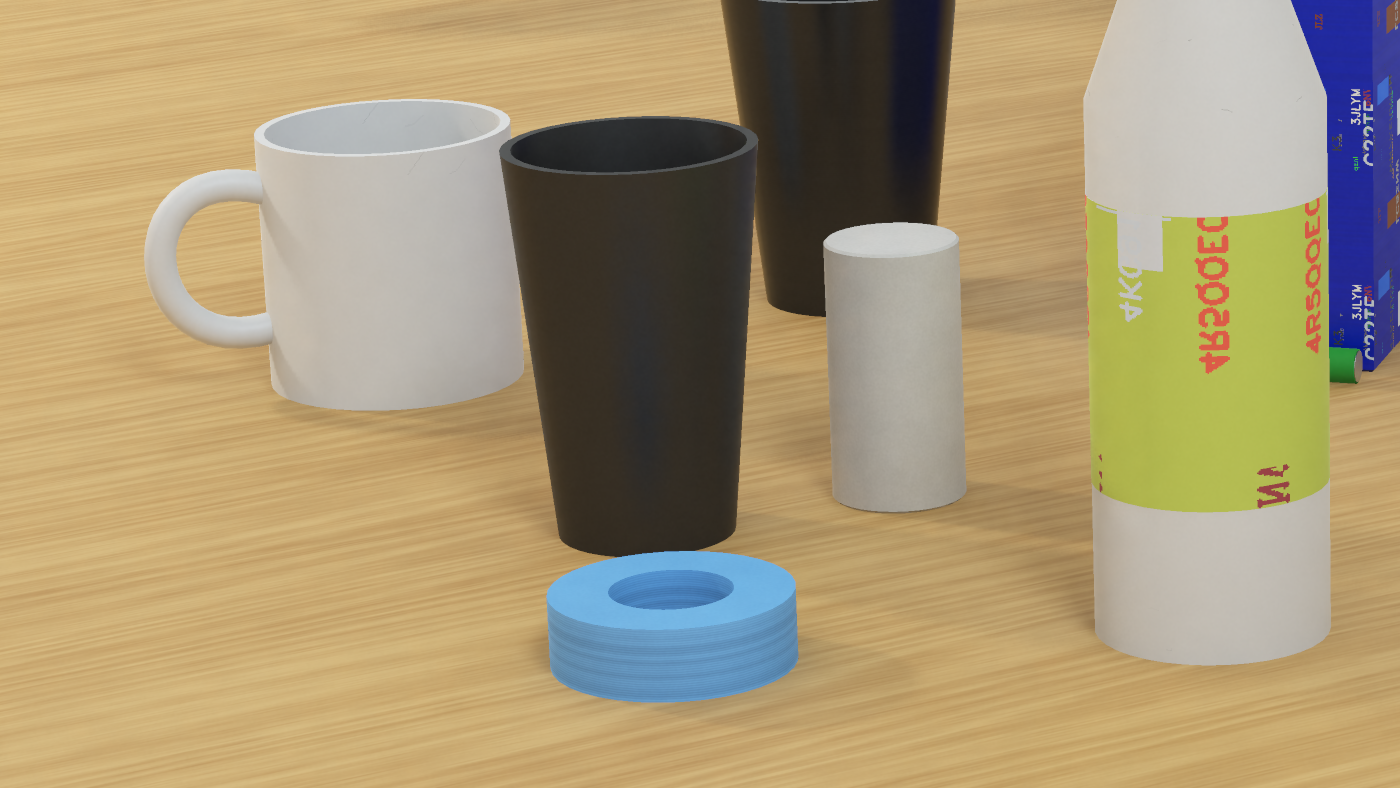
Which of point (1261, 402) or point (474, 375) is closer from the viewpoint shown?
point (1261, 402)

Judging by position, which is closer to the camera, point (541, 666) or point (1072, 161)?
point (541, 666)

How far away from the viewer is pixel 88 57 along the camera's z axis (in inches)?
77.75

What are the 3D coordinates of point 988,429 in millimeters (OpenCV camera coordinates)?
(85, 10, 1393)

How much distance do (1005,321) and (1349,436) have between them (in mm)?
169

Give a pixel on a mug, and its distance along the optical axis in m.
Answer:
(367,255), 1.428 m

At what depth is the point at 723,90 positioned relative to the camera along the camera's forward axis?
6.098 ft

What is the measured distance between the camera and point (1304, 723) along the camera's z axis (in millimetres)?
1142

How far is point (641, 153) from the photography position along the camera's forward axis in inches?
51.81

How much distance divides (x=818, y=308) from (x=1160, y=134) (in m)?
0.381

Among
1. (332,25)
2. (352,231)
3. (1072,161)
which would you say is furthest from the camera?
(332,25)

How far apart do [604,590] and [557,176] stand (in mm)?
120

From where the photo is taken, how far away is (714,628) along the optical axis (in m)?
1.173

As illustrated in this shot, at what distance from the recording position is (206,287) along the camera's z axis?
1595 mm

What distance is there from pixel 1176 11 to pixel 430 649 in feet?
0.833

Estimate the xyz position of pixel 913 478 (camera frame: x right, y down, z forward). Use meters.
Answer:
(0.059, 0.023, 1.315)

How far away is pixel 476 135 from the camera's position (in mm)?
1482

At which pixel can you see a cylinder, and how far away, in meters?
(895, 367), 1.306 meters

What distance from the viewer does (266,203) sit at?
1.446 m
